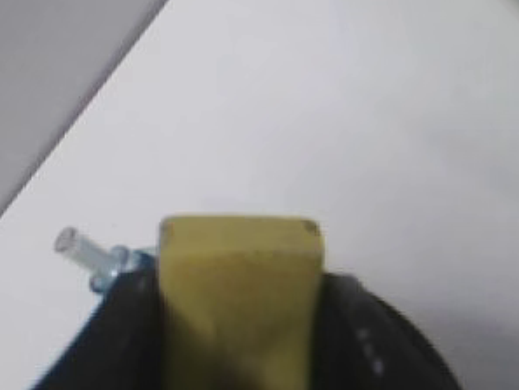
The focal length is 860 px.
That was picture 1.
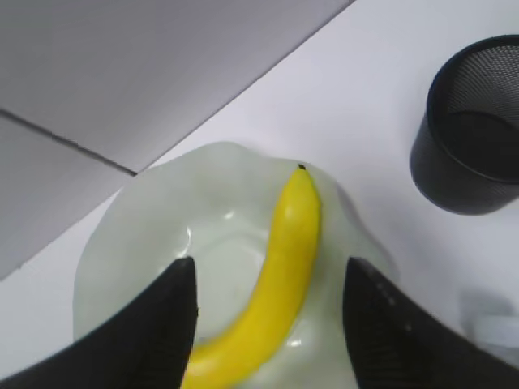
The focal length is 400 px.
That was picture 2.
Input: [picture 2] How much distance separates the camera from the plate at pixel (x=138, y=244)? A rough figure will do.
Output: 311 millimetres.
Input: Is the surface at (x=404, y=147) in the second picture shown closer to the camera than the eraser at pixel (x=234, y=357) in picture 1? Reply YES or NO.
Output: NO.
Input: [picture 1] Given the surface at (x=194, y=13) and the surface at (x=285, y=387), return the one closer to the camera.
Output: The surface at (x=285, y=387).
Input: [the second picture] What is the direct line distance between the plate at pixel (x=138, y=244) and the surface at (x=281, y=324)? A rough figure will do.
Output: 127 millimetres.
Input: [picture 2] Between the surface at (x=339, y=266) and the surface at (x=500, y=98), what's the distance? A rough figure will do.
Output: 151 millimetres.
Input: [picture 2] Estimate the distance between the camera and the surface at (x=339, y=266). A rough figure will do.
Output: 266 millimetres.
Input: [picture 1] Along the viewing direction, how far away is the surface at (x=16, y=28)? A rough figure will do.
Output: 294 millimetres.
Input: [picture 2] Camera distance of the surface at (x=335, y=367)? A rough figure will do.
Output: 281 millimetres.
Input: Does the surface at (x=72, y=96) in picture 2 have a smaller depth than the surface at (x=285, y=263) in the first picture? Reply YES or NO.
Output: NO.
